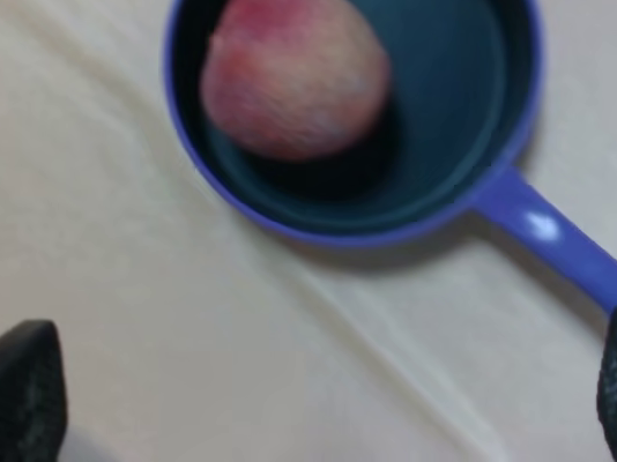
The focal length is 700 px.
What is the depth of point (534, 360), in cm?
30.6
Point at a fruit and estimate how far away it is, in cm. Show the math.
Pixel: (292, 65)
Opposite edges: (213, 33), (379, 112)
Size in the image = sqrt((379 - 213)**2 + (112 - 33)**2) = 184 px
True size ~ 6.8 cm
Depth = focal length * true size / size in the image = 700 * 6.8 / 184 = 25.9 cm
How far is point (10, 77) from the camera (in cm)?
30.6
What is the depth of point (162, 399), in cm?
30.6
